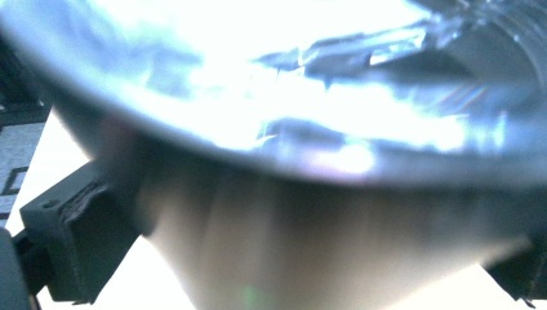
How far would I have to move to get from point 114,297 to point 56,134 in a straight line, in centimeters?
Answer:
Estimated: 14.8 centimeters.
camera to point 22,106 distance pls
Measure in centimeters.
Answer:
Point 22,106 sits about 105.4 centimeters away.
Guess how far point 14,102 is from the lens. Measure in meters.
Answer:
1.063 meters or so.
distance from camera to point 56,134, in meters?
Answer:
Close to 0.224 meters.
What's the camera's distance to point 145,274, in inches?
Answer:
Looks like 6.3 inches.
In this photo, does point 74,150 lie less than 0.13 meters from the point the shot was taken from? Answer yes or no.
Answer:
no
